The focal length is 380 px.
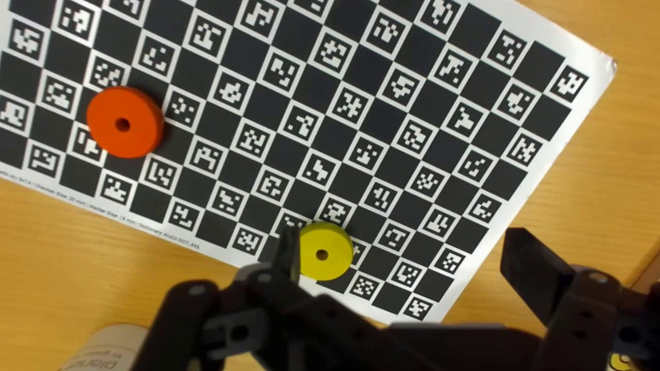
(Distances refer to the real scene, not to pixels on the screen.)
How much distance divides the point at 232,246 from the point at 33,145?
121 millimetres

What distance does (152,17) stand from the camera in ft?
0.61

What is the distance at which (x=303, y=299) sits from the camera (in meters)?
0.10

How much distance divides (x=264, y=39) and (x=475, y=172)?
0.14 metres

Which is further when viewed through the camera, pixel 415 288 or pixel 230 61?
pixel 415 288

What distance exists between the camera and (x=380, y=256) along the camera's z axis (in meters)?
0.24

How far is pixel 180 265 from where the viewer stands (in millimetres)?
242

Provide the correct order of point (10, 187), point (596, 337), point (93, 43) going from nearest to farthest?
1. point (596, 337)
2. point (93, 43)
3. point (10, 187)

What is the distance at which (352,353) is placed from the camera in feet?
0.26

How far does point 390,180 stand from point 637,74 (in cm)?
15.6

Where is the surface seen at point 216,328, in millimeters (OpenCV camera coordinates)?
(-32, 40, 106)

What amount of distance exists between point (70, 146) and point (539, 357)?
23.3 cm

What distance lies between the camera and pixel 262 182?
0.22 metres

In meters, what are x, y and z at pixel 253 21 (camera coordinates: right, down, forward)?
(-0.038, -0.081, 0.188)

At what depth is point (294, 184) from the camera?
0.716 ft

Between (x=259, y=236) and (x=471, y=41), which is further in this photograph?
(x=259, y=236)

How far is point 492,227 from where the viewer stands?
9.06 inches

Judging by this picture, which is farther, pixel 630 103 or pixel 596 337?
pixel 630 103

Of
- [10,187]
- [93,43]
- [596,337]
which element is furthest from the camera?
[10,187]

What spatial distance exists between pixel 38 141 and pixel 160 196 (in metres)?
0.07

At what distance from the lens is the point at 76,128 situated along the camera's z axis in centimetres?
20.5

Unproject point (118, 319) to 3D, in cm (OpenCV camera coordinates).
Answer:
(-14.0, 8.9, 25.1)
